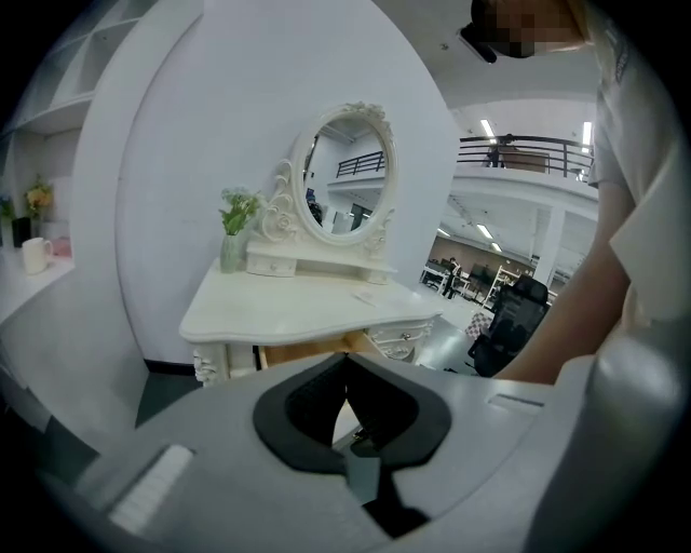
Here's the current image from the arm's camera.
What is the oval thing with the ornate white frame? A mirror
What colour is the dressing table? White
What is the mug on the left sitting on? A white shelf
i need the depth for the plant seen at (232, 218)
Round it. approximately 42 centimeters
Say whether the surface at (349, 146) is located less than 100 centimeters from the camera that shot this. yes
